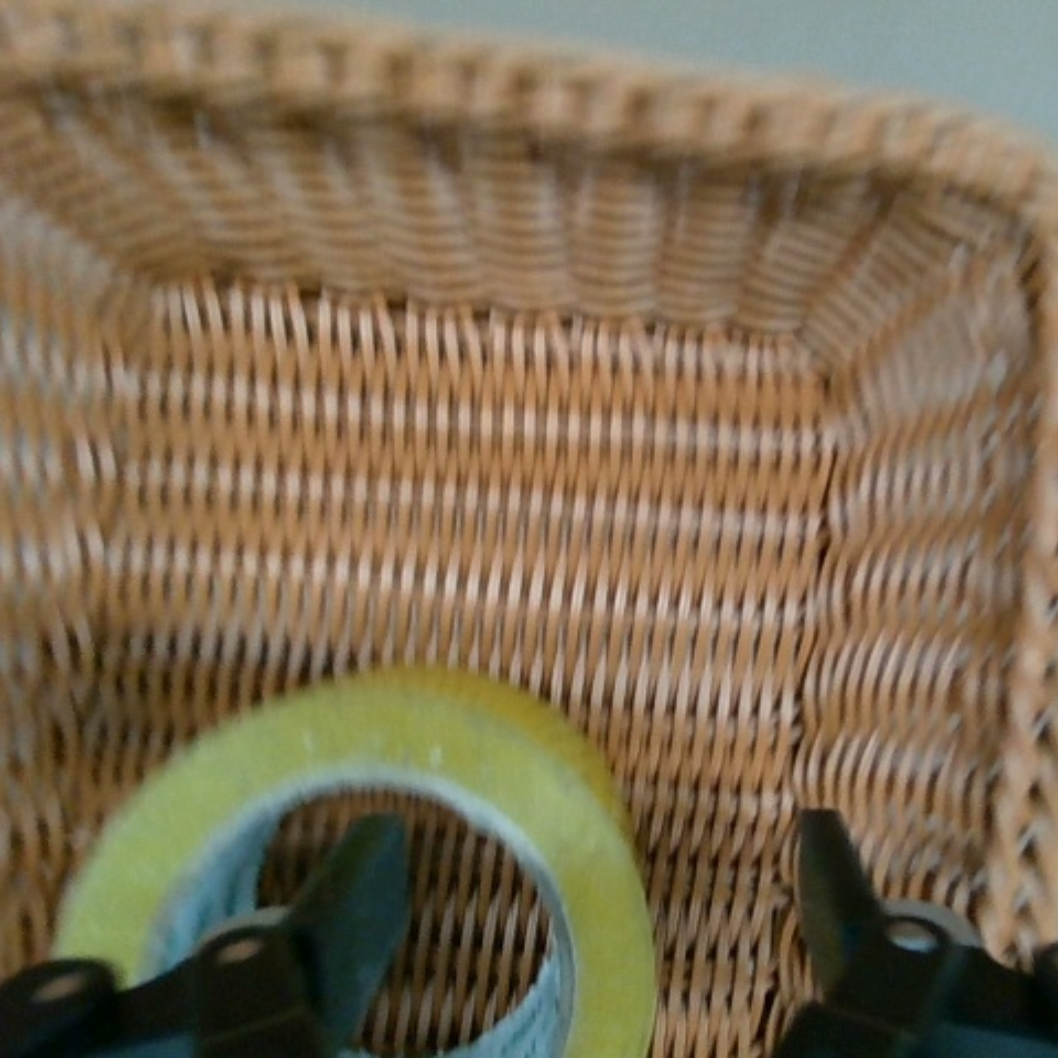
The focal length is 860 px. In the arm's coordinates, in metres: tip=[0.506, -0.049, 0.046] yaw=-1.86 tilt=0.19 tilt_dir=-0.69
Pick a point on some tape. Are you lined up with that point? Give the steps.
Tape: pixel (589, 812)
Where the gripper would land: (599, 843)
Offset right in the image ≈ -0.002 m
Offset up in the image ≈ 0.008 m
Image right, in the arm's axes = (cos(yaw), sin(yaw)) = (cos(-1.86), sin(-1.86)) = (-0.285, -0.958)
Image up, in the arm's axes = (-sin(yaw), cos(yaw)) = (0.958, -0.285)
Move = offset right × image right + offset up × image up = -0.002 × (-0.285, -0.958) + 0.008 × (0.958, -0.285) = (0.008, 0.000) m
Target = tip + move = (0.506, -0.049) + (0.008, 0.000) = (0.514, -0.049) m
Distance to move = √(0.008² + 0.000²) = 0.008 m
Lined up (within 0.02 m)? 0.008 < 0.02, so yes
